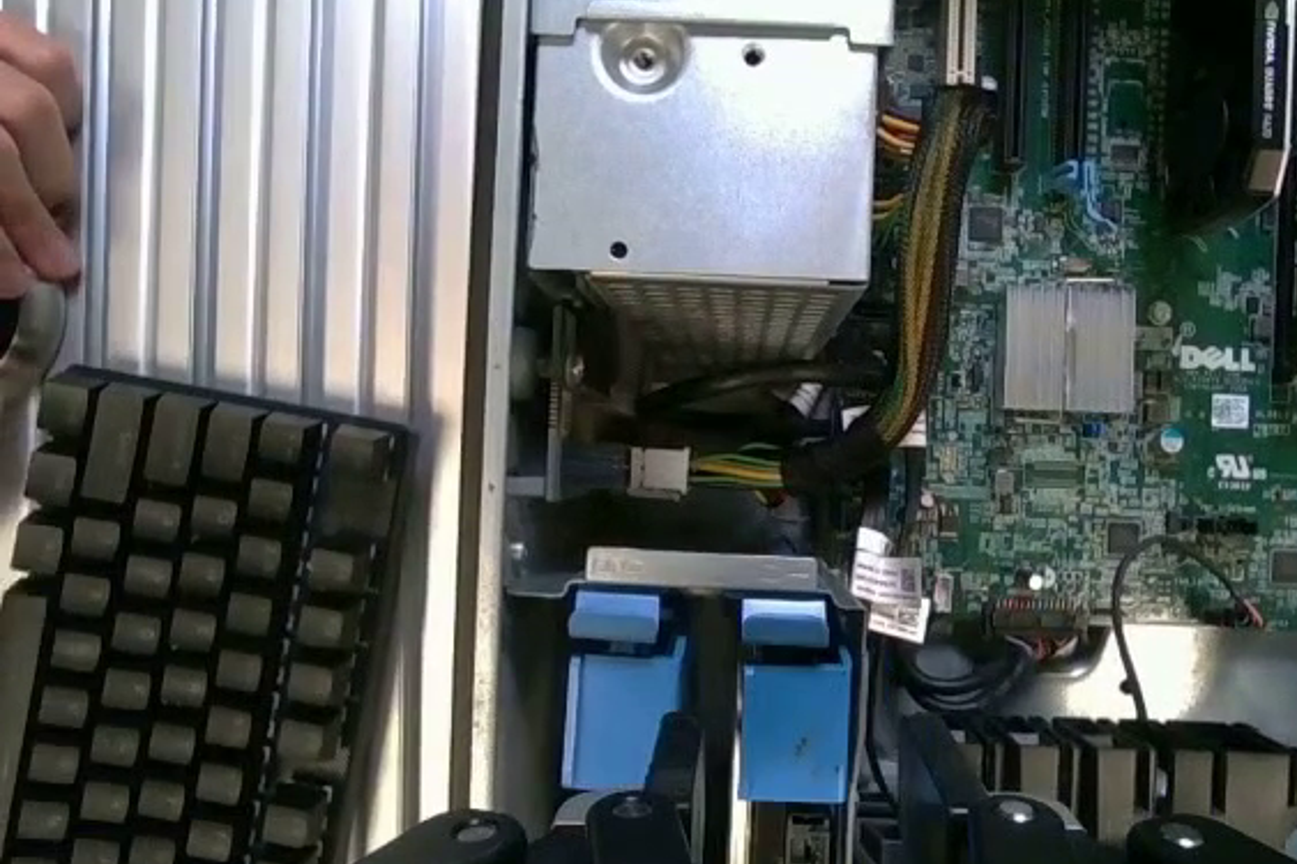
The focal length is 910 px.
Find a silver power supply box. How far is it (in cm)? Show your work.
Position in the image: (715, 31)
Opposite edges: (535, 131), (871, 137)
Size in pixels = sqrt((871 - 535)^2 + (137 - 131)^2) = 336 px
Actual size ≈ 6.2 cm
Distance from the camera = focal length * actual size / size in pixels = 910 * 6.2 / 336 = 16.8 cm
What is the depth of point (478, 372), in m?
0.16
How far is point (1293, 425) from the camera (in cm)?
31.3
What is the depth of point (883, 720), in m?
0.31
